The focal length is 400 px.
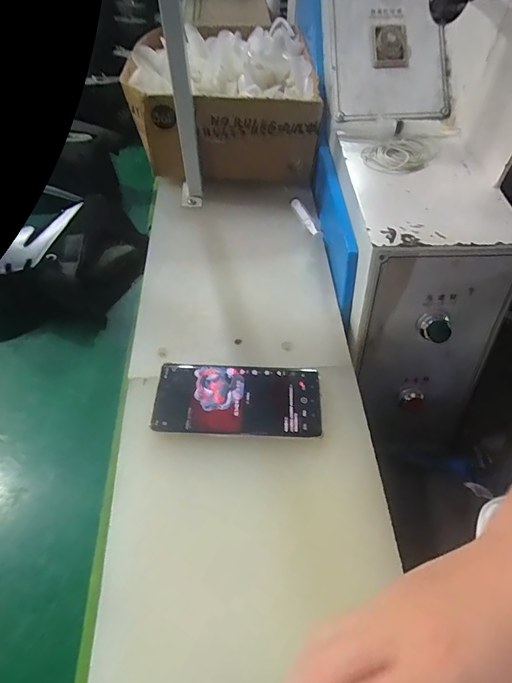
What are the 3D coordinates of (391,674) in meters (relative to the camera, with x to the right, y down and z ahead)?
(0.054, 0.133, 0.160)

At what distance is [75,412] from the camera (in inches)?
17.81

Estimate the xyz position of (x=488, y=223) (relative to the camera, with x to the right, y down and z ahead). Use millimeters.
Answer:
(244, -124, 421)

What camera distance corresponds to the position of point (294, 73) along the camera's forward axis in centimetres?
61.8

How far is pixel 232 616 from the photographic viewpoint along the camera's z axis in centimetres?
30.4

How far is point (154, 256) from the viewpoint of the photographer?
51.7 centimetres

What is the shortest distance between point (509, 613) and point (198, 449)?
0.257 metres

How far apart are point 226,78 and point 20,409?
552 millimetres

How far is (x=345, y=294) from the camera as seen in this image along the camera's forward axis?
0.456 meters

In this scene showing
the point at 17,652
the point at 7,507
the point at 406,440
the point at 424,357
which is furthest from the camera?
the point at 406,440

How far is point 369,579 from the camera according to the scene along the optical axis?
1.043ft

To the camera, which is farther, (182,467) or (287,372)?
(287,372)

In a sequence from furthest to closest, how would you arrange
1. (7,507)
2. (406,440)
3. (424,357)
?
1. (406,440)
2. (424,357)
3. (7,507)

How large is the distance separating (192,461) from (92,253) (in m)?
0.317

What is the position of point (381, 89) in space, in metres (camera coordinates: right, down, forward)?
(0.172, -0.344, 0.549)

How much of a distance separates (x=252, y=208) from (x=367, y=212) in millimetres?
212

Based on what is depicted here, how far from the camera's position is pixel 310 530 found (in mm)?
343

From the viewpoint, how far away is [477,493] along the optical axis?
44.0 centimetres

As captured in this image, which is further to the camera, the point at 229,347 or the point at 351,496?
the point at 229,347

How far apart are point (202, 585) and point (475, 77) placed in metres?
0.616

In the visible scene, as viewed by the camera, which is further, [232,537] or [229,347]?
[229,347]

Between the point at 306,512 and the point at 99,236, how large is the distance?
16.95 inches

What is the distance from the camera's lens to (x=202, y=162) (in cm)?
60.2
